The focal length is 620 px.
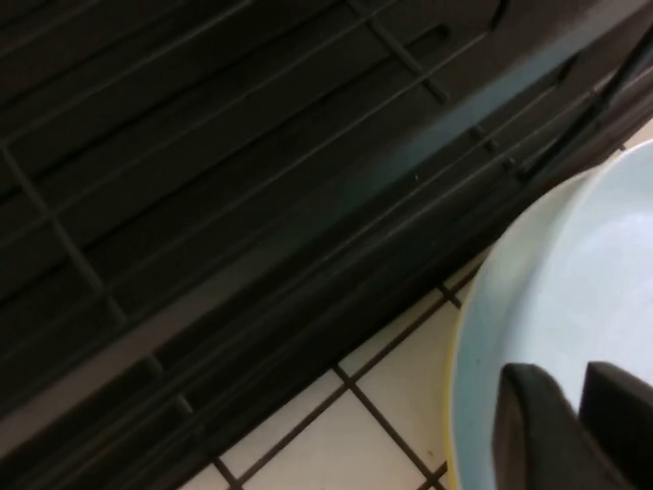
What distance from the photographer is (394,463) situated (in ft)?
0.81

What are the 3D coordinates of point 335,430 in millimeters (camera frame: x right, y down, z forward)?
(3, 73, 252)

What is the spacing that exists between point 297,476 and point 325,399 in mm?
32

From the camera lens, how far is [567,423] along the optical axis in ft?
0.30

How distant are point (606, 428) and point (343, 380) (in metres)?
0.16

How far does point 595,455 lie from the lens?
0.08m

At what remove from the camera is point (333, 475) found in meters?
0.24

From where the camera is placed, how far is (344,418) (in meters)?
0.25

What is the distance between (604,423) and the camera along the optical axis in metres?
0.11

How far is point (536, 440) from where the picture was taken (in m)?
0.09

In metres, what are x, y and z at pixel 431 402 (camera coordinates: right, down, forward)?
(0.042, 0.063, 0.258)

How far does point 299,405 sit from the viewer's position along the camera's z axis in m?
0.26

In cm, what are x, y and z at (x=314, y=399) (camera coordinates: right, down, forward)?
(-0.6, 6.1, 25.7)

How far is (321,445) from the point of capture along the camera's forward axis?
0.25 meters

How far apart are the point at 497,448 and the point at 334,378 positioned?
151 mm
